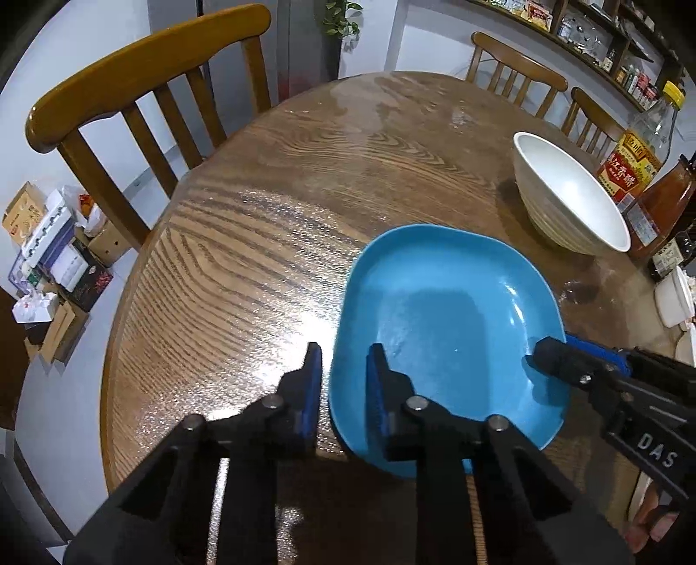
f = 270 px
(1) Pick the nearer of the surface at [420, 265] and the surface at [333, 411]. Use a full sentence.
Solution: Out of the surface at [420, 265] and the surface at [333, 411], closest to the camera is the surface at [333, 411].
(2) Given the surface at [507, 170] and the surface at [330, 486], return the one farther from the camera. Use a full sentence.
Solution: Between the surface at [330, 486] and the surface at [507, 170], the one that lies farther from the camera is the surface at [507, 170].
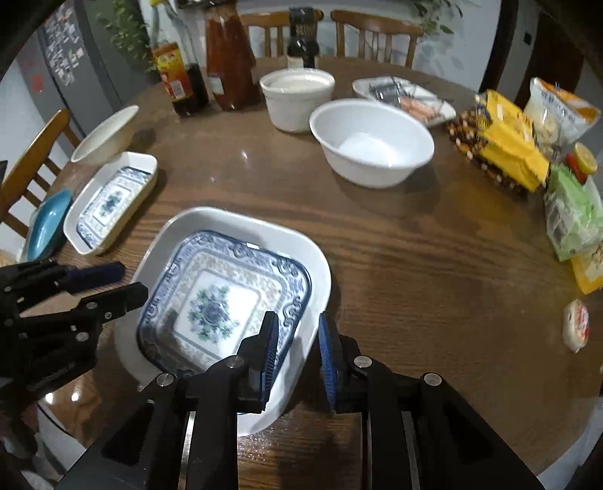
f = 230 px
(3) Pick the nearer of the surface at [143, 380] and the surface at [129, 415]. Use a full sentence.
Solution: Out of the surface at [143, 380] and the surface at [129, 415], closest to the camera is the surface at [129, 415].
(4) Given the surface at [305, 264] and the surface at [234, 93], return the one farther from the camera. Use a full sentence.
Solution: Between the surface at [234, 93] and the surface at [305, 264], the one that lies farther from the camera is the surface at [234, 93].
